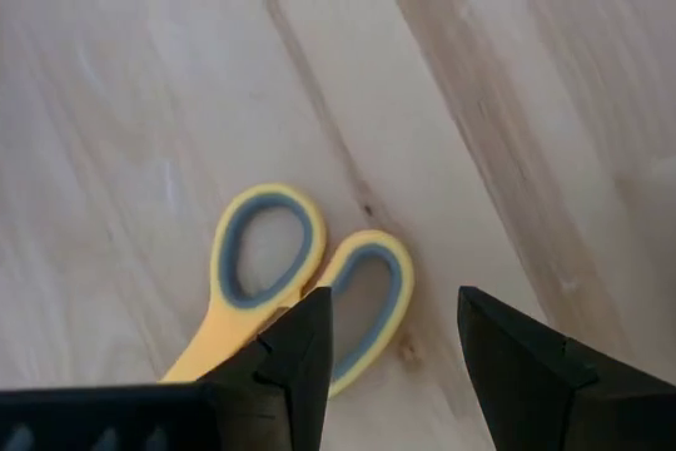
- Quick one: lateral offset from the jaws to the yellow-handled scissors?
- left: 5.3 cm
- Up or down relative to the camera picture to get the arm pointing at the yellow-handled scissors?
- down
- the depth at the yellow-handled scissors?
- 14.2 cm
